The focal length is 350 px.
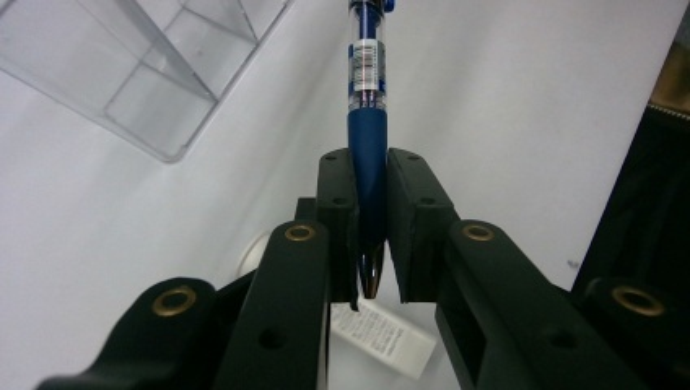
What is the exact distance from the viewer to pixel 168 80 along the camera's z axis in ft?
0.67

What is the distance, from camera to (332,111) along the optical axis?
192 millimetres

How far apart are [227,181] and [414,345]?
12.2cm

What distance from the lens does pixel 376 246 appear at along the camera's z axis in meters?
0.09

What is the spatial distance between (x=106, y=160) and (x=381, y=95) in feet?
0.56

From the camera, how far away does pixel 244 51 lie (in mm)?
204

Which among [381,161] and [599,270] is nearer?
[381,161]

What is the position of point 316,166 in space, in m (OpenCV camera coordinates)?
(-0.014, -0.015, 0.186)

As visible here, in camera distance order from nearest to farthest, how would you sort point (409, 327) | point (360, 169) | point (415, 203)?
point (415, 203) → point (360, 169) → point (409, 327)

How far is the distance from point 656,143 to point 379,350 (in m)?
0.19

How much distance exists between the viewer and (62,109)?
20.4 cm

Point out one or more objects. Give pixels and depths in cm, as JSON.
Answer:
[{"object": "white eraser", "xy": [381, 337], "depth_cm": 14.5}, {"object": "pen", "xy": [366, 122], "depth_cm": 9.5}]

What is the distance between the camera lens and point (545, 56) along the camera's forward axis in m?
0.19

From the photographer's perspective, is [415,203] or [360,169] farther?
[360,169]

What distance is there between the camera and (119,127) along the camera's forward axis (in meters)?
0.20

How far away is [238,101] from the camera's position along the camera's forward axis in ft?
0.65

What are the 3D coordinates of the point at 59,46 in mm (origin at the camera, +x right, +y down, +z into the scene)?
(-88, -46, 108)

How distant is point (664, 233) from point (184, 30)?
0.29m
